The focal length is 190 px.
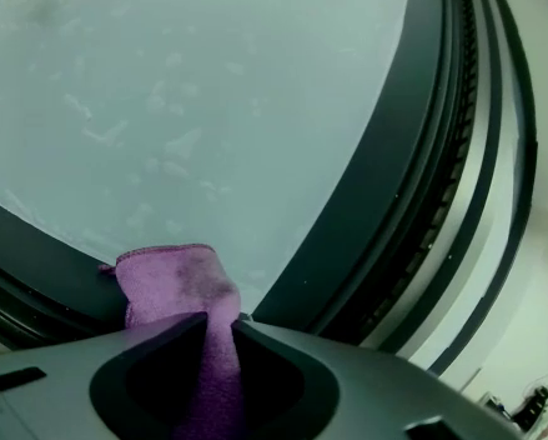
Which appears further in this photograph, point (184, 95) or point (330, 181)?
point (330, 181)

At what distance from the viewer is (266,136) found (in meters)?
0.128

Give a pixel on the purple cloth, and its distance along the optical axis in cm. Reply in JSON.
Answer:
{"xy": [184, 284], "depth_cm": 10.7}

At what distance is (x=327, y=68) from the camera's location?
12.9cm

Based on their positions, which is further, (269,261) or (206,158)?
(269,261)

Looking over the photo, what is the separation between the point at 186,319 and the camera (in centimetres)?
8.6

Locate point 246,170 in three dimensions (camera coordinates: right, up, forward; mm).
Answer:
(-18, 35, 130)

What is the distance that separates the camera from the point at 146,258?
105mm

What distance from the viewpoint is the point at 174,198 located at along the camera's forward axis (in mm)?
115

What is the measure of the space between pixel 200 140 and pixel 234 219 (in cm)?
6.0

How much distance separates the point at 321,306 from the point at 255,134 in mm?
122

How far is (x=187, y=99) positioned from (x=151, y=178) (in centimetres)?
5.7

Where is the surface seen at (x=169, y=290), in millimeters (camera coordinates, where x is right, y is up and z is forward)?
(-65, -45, 102)

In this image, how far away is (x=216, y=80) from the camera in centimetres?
10.4

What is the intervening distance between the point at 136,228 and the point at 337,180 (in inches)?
6.40

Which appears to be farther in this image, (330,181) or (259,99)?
(330,181)

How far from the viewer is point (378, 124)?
0.457ft

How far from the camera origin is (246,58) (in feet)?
0.349
